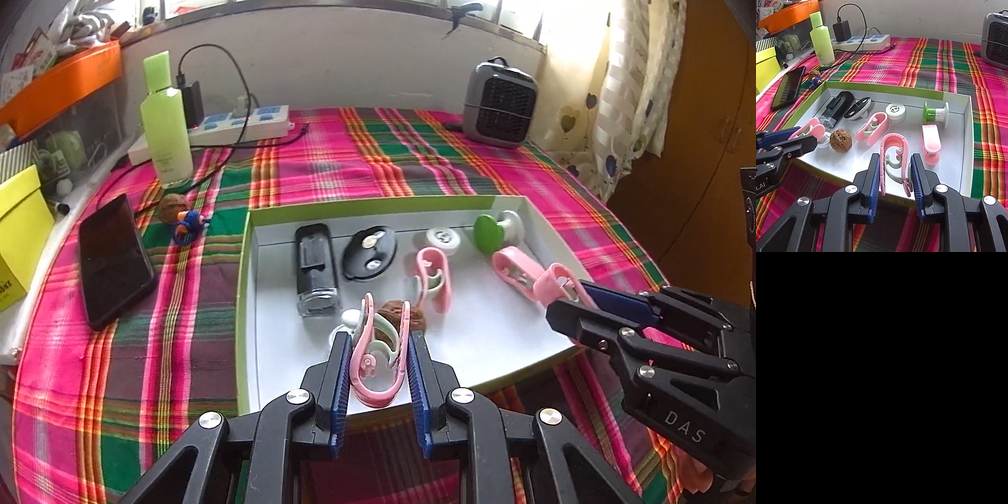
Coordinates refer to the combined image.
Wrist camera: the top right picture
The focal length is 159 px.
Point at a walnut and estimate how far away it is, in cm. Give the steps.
Location: (841, 140)
Endpoints: (832, 132), (850, 149)
Apparent span = √((850 - 832)² + (149 - 132)²) = 25 px
True span ≈ 2.9 cm
Distance from the camera = focal length · true span / apparent span = 159 · 2.9 / 25 = 18.4 cm
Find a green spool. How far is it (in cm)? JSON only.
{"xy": [934, 112], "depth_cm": 19.2}
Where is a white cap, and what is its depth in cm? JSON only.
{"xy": [895, 112], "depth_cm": 20.8}
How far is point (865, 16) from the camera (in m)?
0.528
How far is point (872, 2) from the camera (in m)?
0.482
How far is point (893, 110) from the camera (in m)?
0.212
